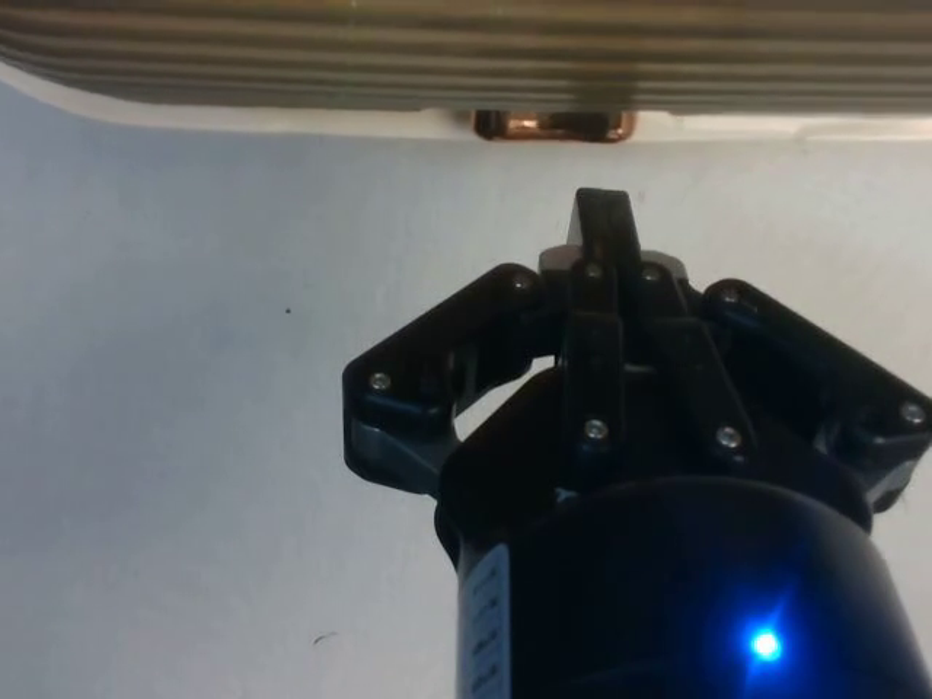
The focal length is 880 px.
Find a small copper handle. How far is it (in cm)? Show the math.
Pixel: (554, 127)
Edges: (474, 127), (634, 127)
Size in pixels = 634 − 474 = 160 px
Actual size ≈ 6.9 cm
Depth = focal length × actual size ÷ size in pixels = 880 × 6.9 ÷ 160 = 38.0 cm
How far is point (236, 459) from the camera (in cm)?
47.5
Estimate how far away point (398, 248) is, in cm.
42.1
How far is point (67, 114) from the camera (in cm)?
38.3
